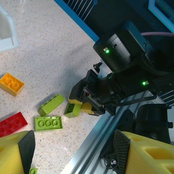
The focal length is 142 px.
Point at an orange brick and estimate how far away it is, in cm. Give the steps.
Location: (11, 84)
Endpoints: (1, 78), (20, 90)
Span in the image = sqrt((20 - 1)^2 + (90 - 78)^2) = 22 px
Real span ≈ 5.0 cm
Depth = focal length * real span / span in the image = 142 * 5.0 / 22 = 32.3 cm
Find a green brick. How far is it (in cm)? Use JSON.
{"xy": [73, 109], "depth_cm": 34.7}
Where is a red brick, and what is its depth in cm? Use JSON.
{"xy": [8, 125], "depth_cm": 27.5}
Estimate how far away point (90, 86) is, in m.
0.29
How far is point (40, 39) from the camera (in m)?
0.46
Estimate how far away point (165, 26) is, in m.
0.48
